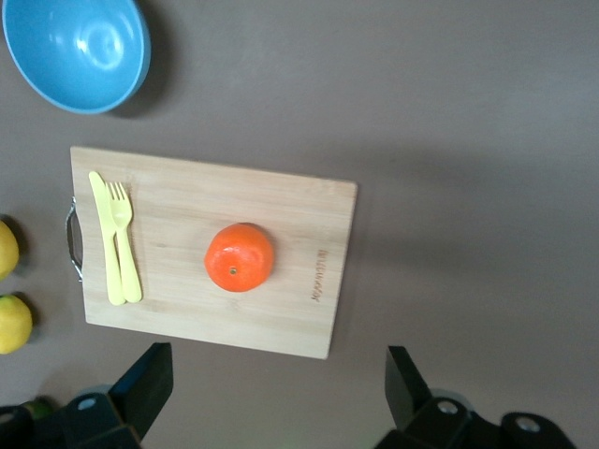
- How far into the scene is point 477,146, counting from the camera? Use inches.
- It's 15.6 inches away.
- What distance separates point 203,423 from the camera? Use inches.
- Looks like 21.5 inches.
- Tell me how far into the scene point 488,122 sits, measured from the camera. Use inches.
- 15.2 inches from the camera.
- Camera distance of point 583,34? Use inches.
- Point 583,34 sits about 14.0 inches away.
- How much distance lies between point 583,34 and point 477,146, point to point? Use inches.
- Looks like 5.4 inches.
